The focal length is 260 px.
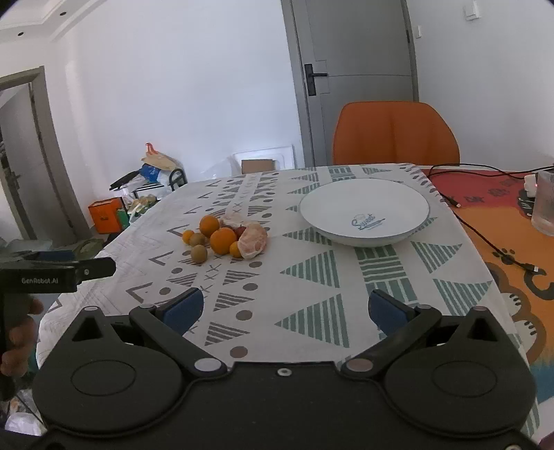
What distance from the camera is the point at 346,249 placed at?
1.159 ft

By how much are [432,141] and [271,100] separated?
123.5cm

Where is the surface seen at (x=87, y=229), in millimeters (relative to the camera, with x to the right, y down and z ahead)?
(-2159, 16, 2230)

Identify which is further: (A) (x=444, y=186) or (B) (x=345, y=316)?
(A) (x=444, y=186)

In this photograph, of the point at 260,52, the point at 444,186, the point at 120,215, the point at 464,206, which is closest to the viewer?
the point at 464,206

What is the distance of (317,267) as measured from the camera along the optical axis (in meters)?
0.33

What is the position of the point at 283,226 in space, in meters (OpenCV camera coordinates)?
(-0.002, -0.002, 0.429)

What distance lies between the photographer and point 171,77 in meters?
1.62

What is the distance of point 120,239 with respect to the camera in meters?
0.49

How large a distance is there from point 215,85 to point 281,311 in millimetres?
1852

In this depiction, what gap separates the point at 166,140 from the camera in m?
1.89

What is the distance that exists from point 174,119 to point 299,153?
1.04 meters

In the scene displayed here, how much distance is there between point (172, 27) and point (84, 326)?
222.1 centimetres

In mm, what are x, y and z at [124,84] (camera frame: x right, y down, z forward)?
(-1373, -1235, 1647)

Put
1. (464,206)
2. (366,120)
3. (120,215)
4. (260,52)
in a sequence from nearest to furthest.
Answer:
(464,206) → (366,120) → (260,52) → (120,215)

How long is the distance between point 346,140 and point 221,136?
1.30m

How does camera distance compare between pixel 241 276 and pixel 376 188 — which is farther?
pixel 376 188

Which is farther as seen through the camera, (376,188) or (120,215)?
(120,215)

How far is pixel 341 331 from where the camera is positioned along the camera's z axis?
0.24 meters

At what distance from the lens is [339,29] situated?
4.399 feet

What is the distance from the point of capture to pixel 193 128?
1.83 meters

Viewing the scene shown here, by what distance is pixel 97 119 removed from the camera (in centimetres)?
181.6

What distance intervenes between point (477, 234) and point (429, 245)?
4.07 inches
